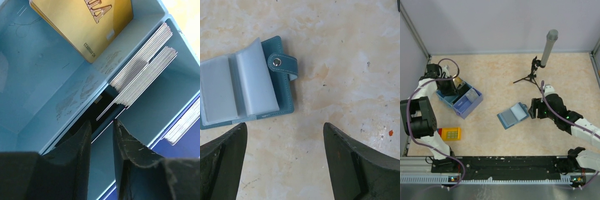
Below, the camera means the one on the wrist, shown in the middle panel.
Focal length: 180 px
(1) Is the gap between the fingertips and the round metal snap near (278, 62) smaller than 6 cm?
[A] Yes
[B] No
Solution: [B]
